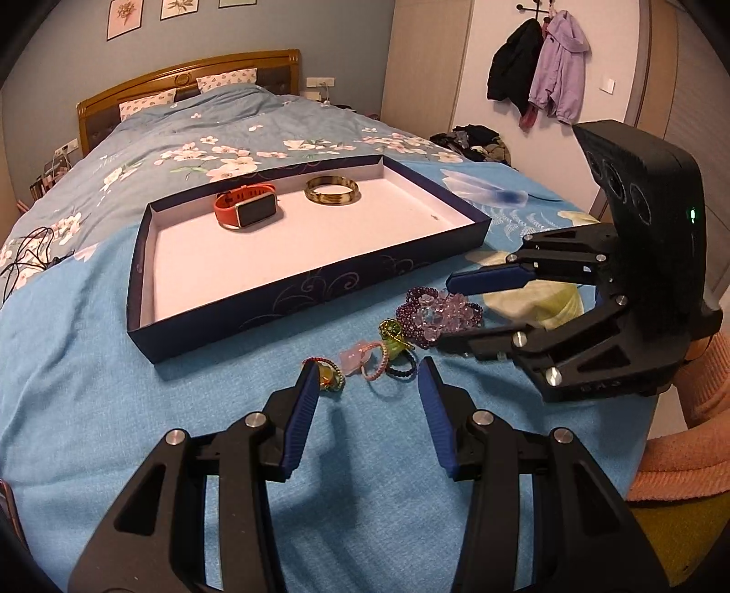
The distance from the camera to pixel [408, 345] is 6in.
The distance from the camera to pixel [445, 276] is 9in.
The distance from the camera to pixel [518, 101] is 44in.
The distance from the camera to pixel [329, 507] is 4in.
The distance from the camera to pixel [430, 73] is 66in.
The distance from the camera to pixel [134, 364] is 5in.
